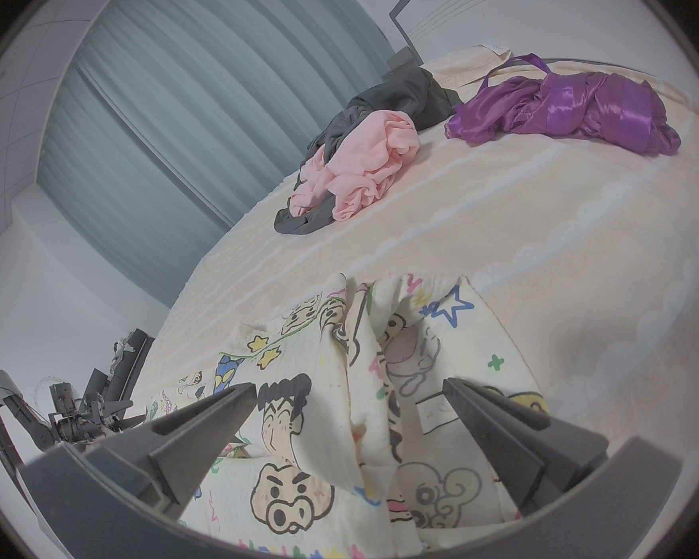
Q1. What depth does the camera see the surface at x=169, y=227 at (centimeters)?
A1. 142.3 cm

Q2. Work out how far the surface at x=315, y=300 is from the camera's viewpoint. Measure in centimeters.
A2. 19.3 cm

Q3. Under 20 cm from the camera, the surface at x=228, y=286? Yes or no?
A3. No

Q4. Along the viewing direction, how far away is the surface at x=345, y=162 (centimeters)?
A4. 25.1 cm

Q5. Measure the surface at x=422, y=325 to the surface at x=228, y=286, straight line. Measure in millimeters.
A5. 423 mm

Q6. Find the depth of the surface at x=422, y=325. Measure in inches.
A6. 4.7 in

